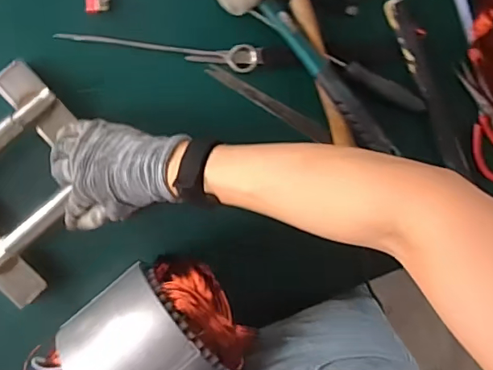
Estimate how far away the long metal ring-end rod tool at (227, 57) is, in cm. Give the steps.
Edges: (53, 36), (262, 50)
True size across the line of sight ≈ 23.7 cm
Apparent size = sqrt((262 - 53)^2 + (50 - 36)^2) = 209 px
Focal length ≈ 500 px
Depth = focal length * true size / apparent size = 500 * 23.7 / 209 = 56.7 cm
